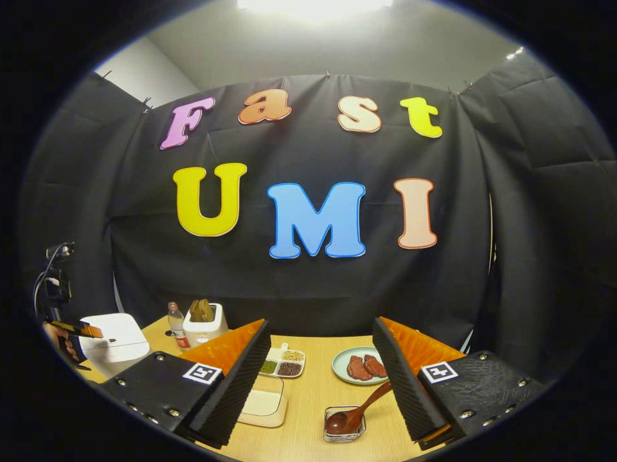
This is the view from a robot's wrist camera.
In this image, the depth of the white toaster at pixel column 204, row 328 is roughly 48.5 cm.
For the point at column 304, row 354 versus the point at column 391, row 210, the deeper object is the point at column 391, row 210.
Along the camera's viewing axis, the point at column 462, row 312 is 65.0 cm out.
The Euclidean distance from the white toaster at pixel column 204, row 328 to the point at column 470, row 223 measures 108.1 cm.
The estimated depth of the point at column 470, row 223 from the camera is 67.1 cm.
